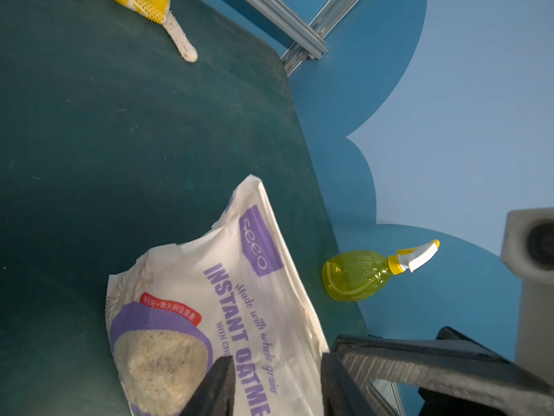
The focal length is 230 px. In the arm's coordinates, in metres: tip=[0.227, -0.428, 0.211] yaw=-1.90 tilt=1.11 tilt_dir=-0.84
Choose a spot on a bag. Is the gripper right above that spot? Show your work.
Bag: at (210, 298)
Going straight down, the gripper lands at: (202, 350)
Gap right in the image ≈ -0.005 m (as if seen from straight overhead; perspective puts the point's pixel right of the landing spot)
Gap up in the image ≈ 0.026 m
Image right, in the arm's axes = (cos(yaw), sin(yaw)) = (cos(-1.90), sin(-1.90)) = (-0.323, -0.946)
Image up, in the arm's axes = (-sin(yaw), cos(yaw)) = (0.946, -0.323)
Move = gap right × image right + gap up × image up = -0.005 × (-0.323, -0.946) + 0.026 × (0.946, -0.323) = (0.026, -0.004) m
New position = tip + move = (0.227, -0.428) + (0.026, -0.004) = (0.253, -0.432) m
Distance to move = √(0.026² + (-0.004)²) = 0.026 m
Lined up (within 0.02 m)? 0.026 ≥ 0.02, so no
